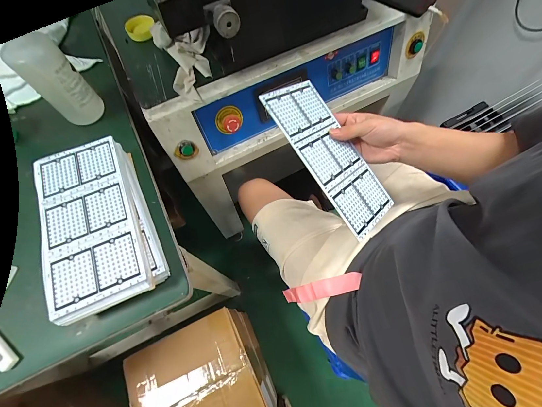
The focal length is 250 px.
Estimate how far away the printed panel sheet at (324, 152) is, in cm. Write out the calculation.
Edges: (280, 88), (375, 225)
Physical size ≈ 24.9 cm
Size in pixels = √((375 - 280)² + (225 - 88)²) = 167 px
Distance from the camera = focal length × physical size / size in pixels = 250 × 24.9 / 167 = 37.3 cm
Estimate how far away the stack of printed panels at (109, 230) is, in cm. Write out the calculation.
Edges: (61, 151), (112, 306)
Physical size ≈ 24.1 cm
Size in pixels = √((112 - 61)² + (306 - 151)²) = 163 px
Distance from the camera = focal length × physical size / size in pixels = 250 × 24.1 / 163 = 37.0 cm
